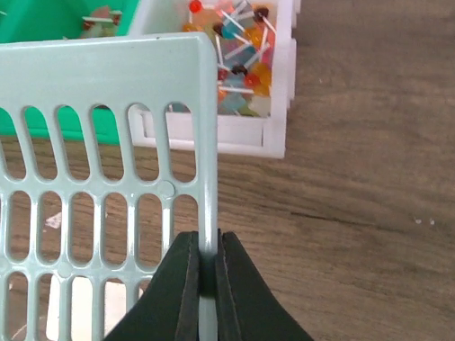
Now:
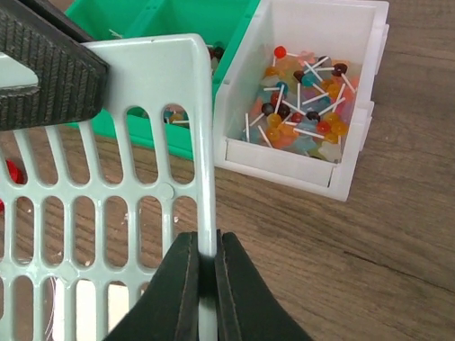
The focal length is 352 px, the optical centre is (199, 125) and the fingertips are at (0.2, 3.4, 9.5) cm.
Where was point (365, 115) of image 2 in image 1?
[287, 56]
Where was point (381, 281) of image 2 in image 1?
[333, 237]
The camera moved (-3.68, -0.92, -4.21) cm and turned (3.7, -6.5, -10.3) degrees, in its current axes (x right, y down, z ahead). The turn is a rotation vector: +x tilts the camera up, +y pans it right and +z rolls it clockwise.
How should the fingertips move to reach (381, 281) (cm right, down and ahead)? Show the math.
Same point in image 1: (333, 237)
Lens distortion: small, but the point shifts too little to triangulate reliably
Depth by eye ≈ 26.5 cm
Right of the camera ≈ 13.9 cm
Down from the camera ≈ 11.8 cm
Offset = (right, down, depth) − fingertips = (13.9, 11.8, 26.5) − (0.2, 3.4, 9.5) = (13.7, 8.4, 17.0) cm
Between the fingers? no
